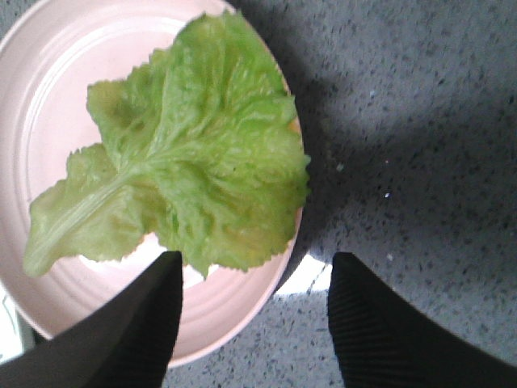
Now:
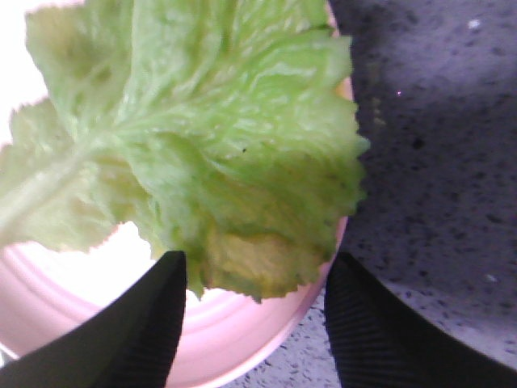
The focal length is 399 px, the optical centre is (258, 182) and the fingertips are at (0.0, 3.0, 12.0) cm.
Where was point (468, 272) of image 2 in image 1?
[374, 253]
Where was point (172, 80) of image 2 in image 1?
[187, 126]
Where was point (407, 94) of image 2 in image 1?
[333, 135]
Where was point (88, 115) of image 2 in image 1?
[129, 152]
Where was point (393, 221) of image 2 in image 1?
[325, 219]
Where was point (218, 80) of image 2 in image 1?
[217, 125]
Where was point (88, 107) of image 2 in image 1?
[129, 146]
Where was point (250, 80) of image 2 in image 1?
[237, 123]
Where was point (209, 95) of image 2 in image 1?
[211, 135]
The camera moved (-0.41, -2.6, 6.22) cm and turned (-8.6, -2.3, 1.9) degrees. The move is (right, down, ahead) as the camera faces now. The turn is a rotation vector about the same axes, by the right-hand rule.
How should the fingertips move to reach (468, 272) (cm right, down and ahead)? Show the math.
Same point in image 1: (374, 253)
Lens distortion: small
With the camera's turn undone = (374, 253) rotated by (8.6, 2.3, -1.9) degrees = (391, 189)
Shift in y = 189 - 272 = -83 px
Pixels from centre = 189 - 182 = 7 px
Depth = (focal length · move down - pixels from centre · move ahead) / shift = (399 · (-2.6) - 7 · 6.22) / (-83) = (-1037.4 - 43.54) / (-83) = -1080.94 / (-83) = 13.0 cm
Right of the camera = (x - centre x) · depth / focal length = (468 - 258) · 13.0 / 399 = 6.8 cm
Down from the camera = (y - centre y) · depth / focal length = (272 - 182) · 13.0 / 399 = 2.9 cm
From the fingertips = (right, down, depth) - fingertips = (6.8, 2.9, 13.0) - (0.0, 3.0, 12.0) = (6.8, -0.1, 1.0) cm
Is that point where the fingertips would close? no
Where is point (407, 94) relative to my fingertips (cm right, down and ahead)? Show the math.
Same point in image 1: (333, 135)
Lens distortion: small
With the camera's turn undone = (333, 135) rotated by (8.6, 2.3, -1.9) degrees = (350, 69)
Shift in x = 350 - 407 = -57 px
Pixels from centre = 350 - 258 = 92 px
Depth = (focal length · move right - pixels from centre · move ahead) / shift = (399 · (-0.41) - 92 · 6.22) / (-57) = (-163.59 - 572.24) / (-57) = -735.83 / (-57) = 12.9 cm
Right of the camera = (x - centre x) · depth / focal length = (407 - 258) · 12.9 / 399 = 4.8 cm
Down from the camera = (y - centre y) · depth / focal length = (94 - 182) · 12.9 / 399 = -2.8 cm
From the fingertips = (right, down, depth) - fingertips = (4.8, -2.8, 12.9) - (0.0, 3.0, 12.0) = (4.8, -5.8, 0.9) cm
Is that point where the fingertips would close? no
